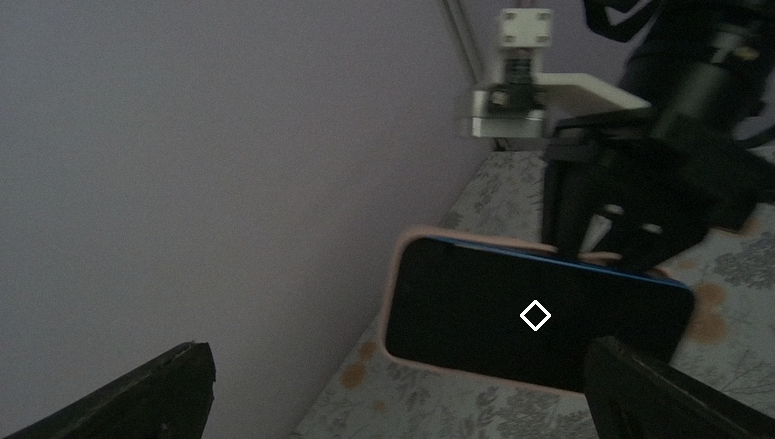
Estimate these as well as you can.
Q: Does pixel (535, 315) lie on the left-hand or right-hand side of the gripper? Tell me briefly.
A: Right.
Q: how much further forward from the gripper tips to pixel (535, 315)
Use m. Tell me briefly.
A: Approx. 0.089 m.
